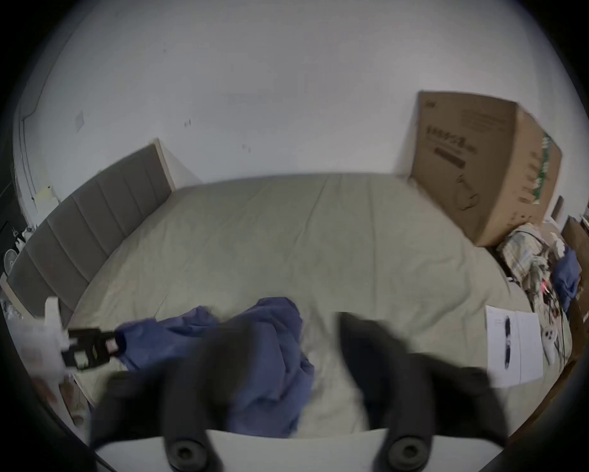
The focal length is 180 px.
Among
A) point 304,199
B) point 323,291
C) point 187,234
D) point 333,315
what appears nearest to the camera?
point 333,315

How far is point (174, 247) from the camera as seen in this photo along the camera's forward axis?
1.782ft

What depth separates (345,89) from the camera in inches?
25.06

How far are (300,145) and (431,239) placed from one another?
72.9 centimetres

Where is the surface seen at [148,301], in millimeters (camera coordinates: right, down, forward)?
(-403, 178, 371)

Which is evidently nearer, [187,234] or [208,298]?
[208,298]

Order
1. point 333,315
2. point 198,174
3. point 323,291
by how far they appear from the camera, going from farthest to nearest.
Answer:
point 198,174, point 323,291, point 333,315

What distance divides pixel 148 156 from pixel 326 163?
100.7 cm

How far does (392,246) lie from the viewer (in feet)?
1.494

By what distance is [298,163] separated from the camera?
91.1 cm

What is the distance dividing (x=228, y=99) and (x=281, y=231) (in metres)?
0.764

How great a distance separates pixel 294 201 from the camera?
0.696 meters

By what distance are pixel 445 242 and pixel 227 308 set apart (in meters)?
0.644

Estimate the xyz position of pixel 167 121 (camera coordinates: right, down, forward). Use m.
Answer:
(-0.784, -0.703, 0.789)

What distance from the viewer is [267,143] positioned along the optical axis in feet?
2.828

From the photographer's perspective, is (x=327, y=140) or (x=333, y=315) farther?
(x=327, y=140)

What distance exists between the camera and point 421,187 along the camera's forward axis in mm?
739

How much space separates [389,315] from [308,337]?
0.166 meters

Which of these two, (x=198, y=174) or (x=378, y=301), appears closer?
(x=378, y=301)

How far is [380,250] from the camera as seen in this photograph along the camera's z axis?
0.448 metres

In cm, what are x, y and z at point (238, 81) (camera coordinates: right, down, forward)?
(-28.1, -76.2, 65.3)

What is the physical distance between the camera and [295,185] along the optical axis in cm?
81.3

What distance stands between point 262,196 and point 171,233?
1.347 feet
